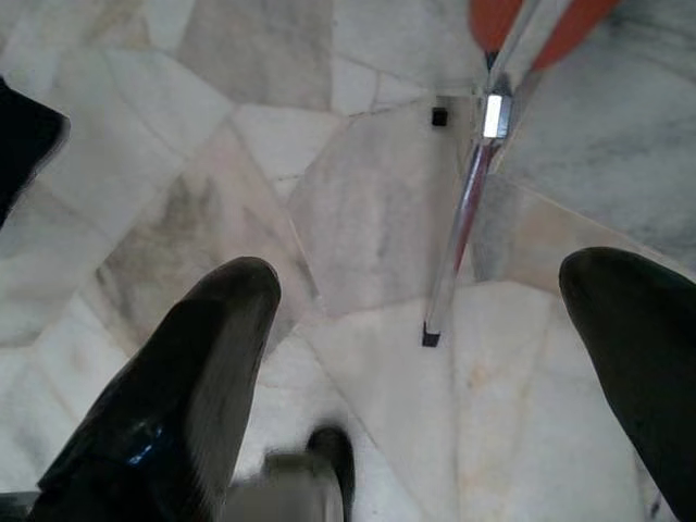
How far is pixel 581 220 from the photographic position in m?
0.662

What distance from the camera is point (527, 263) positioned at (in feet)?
2.157

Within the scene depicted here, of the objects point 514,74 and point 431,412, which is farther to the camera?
point 431,412

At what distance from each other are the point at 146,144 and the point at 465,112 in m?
0.526

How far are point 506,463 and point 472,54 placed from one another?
2.057ft

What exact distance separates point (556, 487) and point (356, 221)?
0.484m

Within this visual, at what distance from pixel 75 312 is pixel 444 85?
2.258 feet

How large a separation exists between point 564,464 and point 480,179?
46.5 centimetres

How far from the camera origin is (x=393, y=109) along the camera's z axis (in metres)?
0.696

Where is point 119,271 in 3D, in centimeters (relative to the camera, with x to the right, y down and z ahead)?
(-36.8, 2.6, 69.5)

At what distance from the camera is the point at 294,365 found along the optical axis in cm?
65.7

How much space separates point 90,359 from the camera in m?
0.680

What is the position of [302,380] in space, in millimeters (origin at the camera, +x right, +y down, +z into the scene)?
(-69, 187, 653)

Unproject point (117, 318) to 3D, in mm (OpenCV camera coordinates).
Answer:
(-365, 99, 686)

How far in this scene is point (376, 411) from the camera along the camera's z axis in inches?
25.27

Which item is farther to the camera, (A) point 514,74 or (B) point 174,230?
(B) point 174,230

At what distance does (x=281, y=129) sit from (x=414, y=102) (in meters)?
0.219

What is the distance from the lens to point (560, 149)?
67.6 cm

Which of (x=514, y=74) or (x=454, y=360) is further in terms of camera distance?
(x=454, y=360)

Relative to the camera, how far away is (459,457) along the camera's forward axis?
63.0 cm

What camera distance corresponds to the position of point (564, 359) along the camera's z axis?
640mm
